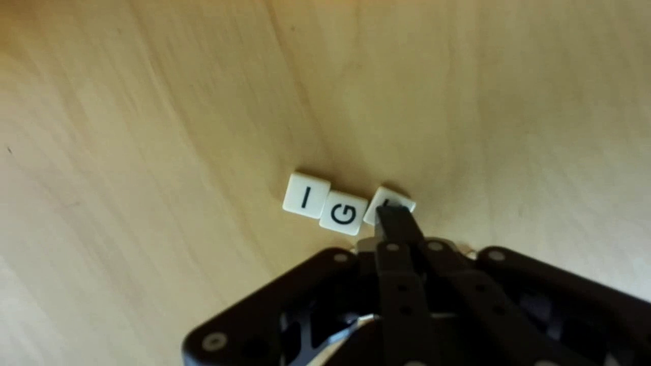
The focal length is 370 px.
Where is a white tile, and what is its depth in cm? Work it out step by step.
Location: (308, 188)
Edge pixels: (286, 190), (325, 200)
Apparent span = √((325 − 286)² + (200 − 190)²) = 40 px
True span ≈ 1.8 cm
Depth = focal length × true span / apparent span = 370 × 1.8 / 40 = 16.6 cm
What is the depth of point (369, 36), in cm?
15.0
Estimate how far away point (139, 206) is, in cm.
18.0
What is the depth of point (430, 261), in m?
0.119
